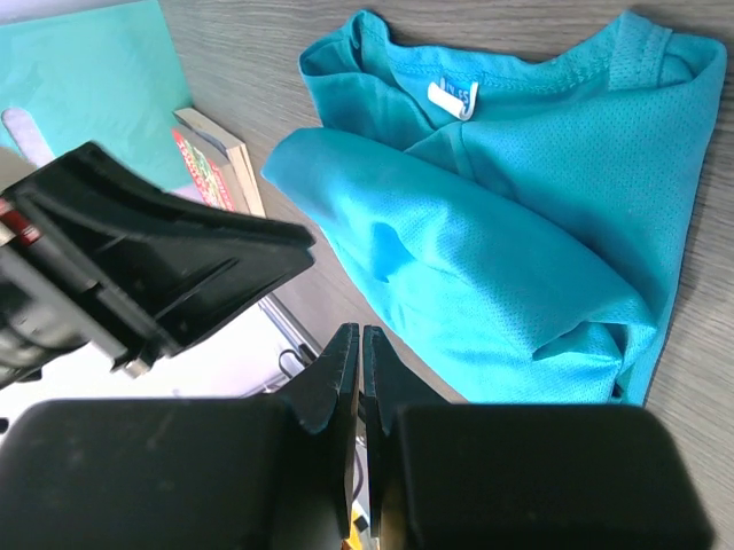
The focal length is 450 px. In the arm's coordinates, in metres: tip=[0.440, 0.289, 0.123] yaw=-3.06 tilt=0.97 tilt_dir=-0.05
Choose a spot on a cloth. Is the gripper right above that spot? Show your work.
Cloth: pixel (510, 237)
Going straight down, the gripper lands at: (460, 276)
Error right in the picture ≈ 0.005 m
Error up in the picture ≈ 0.015 m
Picture right, in the arm's axes = (cos(yaw), sin(yaw)) = (cos(-3.06), sin(-3.06)) = (-0.997, -0.082)
Picture up, in the arm's axes = (-sin(yaw), cos(yaw)) = (0.082, -0.997)
Move = error right × picture right + error up × picture up = 0.005 × (-0.997, -0.082) + 0.015 × (0.082, -0.997) = (-0.004, -0.015) m
Goal = tip + move = (0.440, 0.289) + (-0.004, -0.015) = (0.436, 0.274) m
Length of the move = √((-0.004)² + (-0.015)²) = 0.016 m
Lined up (within 0.02 m)? 0.016 < 0.02, so yes
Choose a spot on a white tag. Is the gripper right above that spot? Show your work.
White tag: pixel (454, 97)
Going straight down, the gripper lands at: (460, 276)
Error right in the picture ≈ -0.062 m
Error up in the picture ≈ 0.036 m
Picture right, in the arm's axes = (cos(yaw), sin(yaw)) = (cos(-3.06), sin(-3.06)) = (-0.997, -0.082)
Picture up, in the arm's axes = (-sin(yaw), cos(yaw)) = (0.082, -0.997)
Move = error right × picture right + error up × picture up = -0.062 × (-0.997, -0.082) + 0.036 × (0.082, -0.997) = (0.065, -0.031) m
Goal = tip + move = (0.440, 0.289) + (0.065, -0.031) = (0.505, 0.258) m
Length of the move = √(0.065² + (-0.031)²) = 0.072 m
Lined up (within 0.02 m)? 0.072 ≥ 0.02, so no
